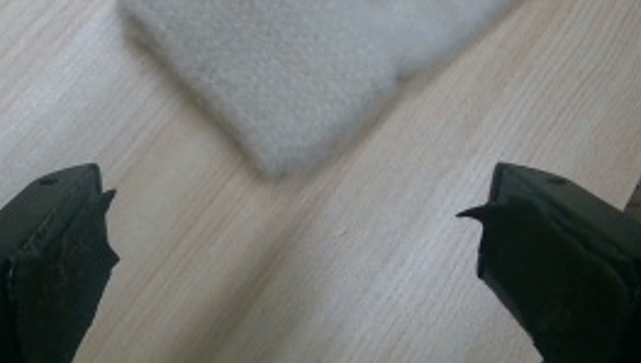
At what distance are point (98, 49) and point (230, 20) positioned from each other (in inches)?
1.71

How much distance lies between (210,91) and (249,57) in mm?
15

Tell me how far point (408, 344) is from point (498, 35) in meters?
0.111

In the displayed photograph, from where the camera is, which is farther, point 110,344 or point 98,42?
point 98,42

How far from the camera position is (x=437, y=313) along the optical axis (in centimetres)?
16.5

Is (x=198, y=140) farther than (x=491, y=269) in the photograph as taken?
Yes

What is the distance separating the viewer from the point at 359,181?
169 millimetres

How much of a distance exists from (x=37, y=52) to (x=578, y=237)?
5.96 inches

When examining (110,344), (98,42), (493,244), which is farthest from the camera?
(98,42)

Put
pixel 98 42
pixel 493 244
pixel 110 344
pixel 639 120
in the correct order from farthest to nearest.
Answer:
pixel 639 120 > pixel 98 42 > pixel 110 344 > pixel 493 244

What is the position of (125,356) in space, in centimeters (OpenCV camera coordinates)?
(-5.4, 4.9, 14.0)

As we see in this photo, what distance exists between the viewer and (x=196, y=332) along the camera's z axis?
146 mm

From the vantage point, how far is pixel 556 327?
87mm

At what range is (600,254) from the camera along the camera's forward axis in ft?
0.254

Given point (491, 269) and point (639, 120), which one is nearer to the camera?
point (491, 269)

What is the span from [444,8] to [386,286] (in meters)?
0.094

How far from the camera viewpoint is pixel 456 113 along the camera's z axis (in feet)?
0.602

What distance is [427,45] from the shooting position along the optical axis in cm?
17.9

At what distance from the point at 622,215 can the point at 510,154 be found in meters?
0.100

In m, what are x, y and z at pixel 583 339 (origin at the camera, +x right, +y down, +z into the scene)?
(0.038, 0.023, 0.080)

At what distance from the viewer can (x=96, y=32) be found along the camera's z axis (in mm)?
160

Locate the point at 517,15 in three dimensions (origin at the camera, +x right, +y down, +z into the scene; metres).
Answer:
(0.069, -0.058, 0.198)

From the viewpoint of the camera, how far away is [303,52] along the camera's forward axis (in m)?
0.158
